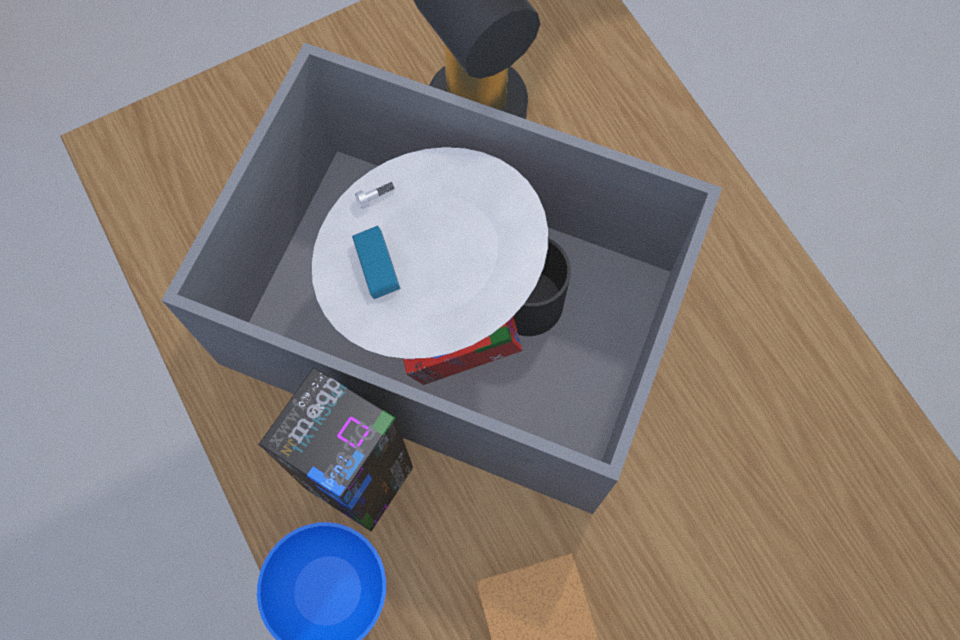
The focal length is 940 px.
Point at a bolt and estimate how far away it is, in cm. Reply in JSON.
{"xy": [373, 194], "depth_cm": 82.2}
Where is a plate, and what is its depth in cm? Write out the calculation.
Pixel: (437, 250)
Edges: (316, 296), (543, 209)
Apparent size = √((543 - 316)² + (296 - 209)²) = 243 px
True size ≈ 20.5 cm
Distance = focal length · true size / apparent size = 940 · 20.5 / 243 = 79.3 cm
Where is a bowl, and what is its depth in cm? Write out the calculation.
Pixel: (321, 585)
Edges: (258, 581), (385, 581)
Apparent size = 385 - 258 = 127 px
True size ≈ 10.8 cm
Distance = focal length · true size / apparent size = 940 · 10.8 / 127 = 79.9 cm
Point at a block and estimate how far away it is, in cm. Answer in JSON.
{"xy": [376, 262], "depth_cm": 79.0}
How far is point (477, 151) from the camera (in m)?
0.825
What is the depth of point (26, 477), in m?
1.723
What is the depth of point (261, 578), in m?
0.799
